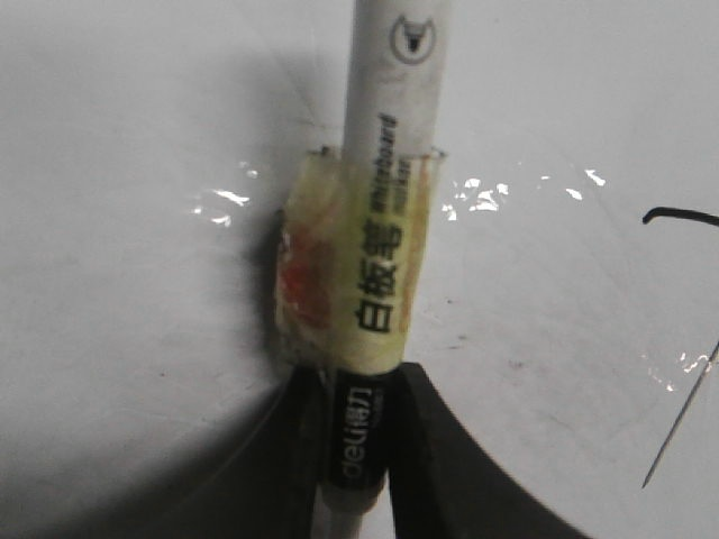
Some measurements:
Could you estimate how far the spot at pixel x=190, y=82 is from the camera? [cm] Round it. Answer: It's about 11 centimeters away.
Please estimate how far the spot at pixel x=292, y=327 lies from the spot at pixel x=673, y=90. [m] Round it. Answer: About 0.13 meters apart.
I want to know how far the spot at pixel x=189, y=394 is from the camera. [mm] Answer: That's 120 millimeters.
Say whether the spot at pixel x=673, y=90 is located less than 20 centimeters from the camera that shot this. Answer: yes
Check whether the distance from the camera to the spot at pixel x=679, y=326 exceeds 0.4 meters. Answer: no
